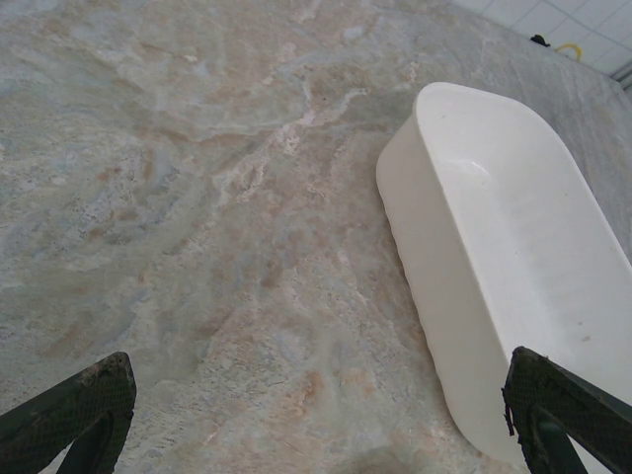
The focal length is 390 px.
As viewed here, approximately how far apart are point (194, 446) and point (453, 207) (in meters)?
0.170

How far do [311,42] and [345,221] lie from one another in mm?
167

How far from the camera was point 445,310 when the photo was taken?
0.215 m

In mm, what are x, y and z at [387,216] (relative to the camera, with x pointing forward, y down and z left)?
(267, -15, -50)

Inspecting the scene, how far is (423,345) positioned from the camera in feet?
0.797

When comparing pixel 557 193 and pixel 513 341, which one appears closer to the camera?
pixel 513 341

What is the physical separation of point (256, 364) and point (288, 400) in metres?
0.024

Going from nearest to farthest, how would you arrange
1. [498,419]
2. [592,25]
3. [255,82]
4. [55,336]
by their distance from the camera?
[55,336] < [498,419] < [255,82] < [592,25]

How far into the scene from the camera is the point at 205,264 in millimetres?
201

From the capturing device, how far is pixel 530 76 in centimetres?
50.9

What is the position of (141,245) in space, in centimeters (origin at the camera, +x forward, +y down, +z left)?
(19.0, 0.3, 8.6)

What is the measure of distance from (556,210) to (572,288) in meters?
0.062

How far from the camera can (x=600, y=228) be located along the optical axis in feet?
0.925

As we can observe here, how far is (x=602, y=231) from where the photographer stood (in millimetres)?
281

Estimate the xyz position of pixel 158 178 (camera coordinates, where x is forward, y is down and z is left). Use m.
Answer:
(0.209, -0.033, 0.085)

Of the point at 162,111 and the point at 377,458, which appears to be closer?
the point at 377,458

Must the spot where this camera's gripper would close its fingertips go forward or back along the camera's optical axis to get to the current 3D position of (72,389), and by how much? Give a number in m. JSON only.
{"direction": "back", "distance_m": 0.022}

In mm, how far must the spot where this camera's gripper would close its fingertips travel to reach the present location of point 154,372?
107

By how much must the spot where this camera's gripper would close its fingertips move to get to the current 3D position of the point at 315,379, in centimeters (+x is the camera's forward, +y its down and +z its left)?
(10.7, 4.1, 0.1)

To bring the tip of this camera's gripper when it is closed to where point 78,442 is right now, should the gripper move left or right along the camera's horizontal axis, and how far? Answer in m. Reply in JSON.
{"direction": "left", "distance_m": 0.052}

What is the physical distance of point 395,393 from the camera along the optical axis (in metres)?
0.220

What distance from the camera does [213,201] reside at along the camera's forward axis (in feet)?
0.716

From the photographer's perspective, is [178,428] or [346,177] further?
[346,177]

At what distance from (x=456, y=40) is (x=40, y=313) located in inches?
19.02

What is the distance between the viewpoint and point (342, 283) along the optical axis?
0.769ft

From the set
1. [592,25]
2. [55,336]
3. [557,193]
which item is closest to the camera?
[55,336]

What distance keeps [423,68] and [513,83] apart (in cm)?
16.3
